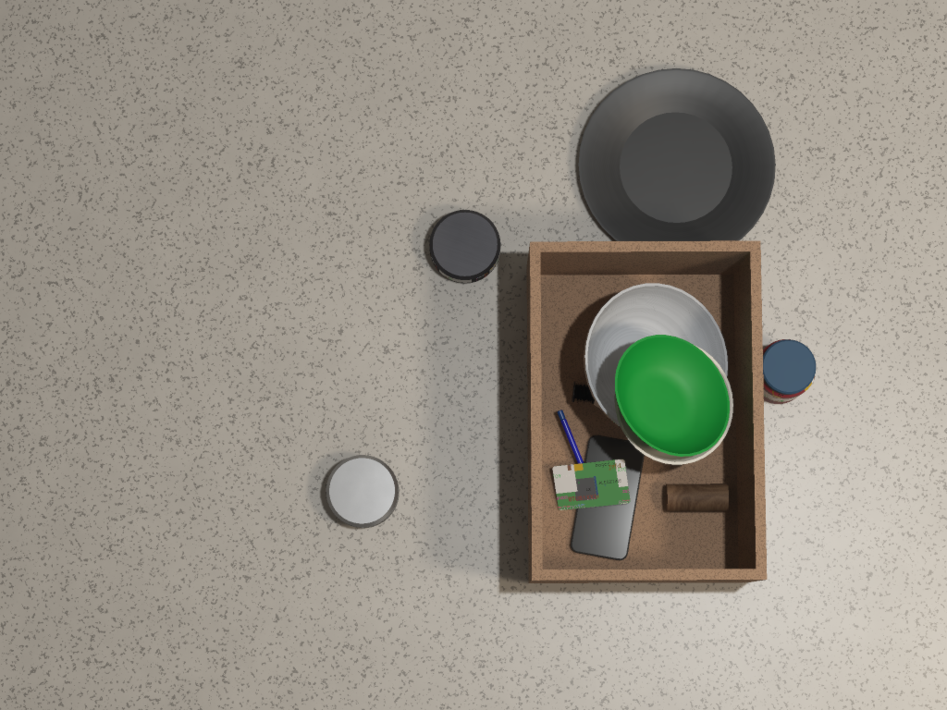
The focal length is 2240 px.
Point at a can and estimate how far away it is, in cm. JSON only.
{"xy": [362, 491], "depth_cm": 262.3}
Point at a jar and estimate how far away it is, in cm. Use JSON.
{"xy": [787, 371], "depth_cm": 257.1}
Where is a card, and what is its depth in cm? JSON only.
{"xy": [591, 484], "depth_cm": 263.5}
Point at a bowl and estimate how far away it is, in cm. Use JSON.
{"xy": [671, 396], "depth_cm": 254.6}
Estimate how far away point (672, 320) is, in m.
2.622
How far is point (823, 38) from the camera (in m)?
2.723
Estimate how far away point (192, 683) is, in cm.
263.1
